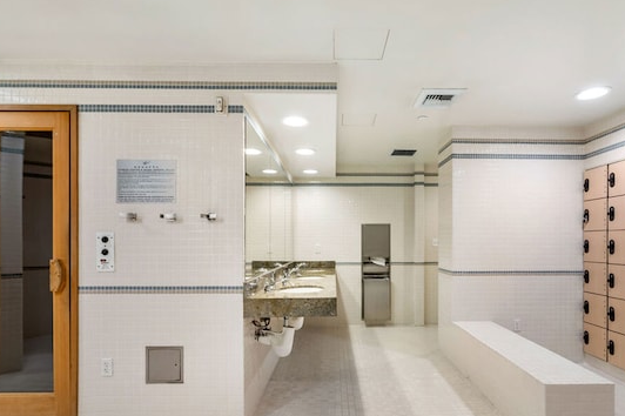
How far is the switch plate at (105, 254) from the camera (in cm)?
255.5
